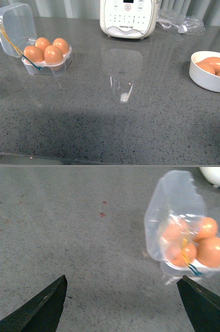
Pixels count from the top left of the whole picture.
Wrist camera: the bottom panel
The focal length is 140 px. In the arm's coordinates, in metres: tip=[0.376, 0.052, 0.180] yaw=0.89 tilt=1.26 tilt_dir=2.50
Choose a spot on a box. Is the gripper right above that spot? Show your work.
Box: pixel (178, 268)
Where the gripper would land: (124, 325)
Error right in the picture ≈ 0.087 m
Error up in the picture ≈ 0.069 m
Picture right, in the arm's axes = (cos(yaw), sin(yaw)) = (cos(0.89), sin(0.89)) = (0.629, 0.777)
Picture up, in the arm's axes = (-sin(yaw), cos(yaw)) = (-0.777, 0.629)
Move = error right × picture right + error up × picture up = 0.087 × (0.629, 0.777) + 0.069 × (-0.777, 0.629) = (0.001, 0.111) m
Target = tip + move = (0.376, 0.052) + (0.001, 0.111) = (0.377, 0.163) m
Length of the move = √(0.001² + 0.111²) = 0.111 m
Lined up (within 0.02 m)? 0.111 ≥ 0.02, so no
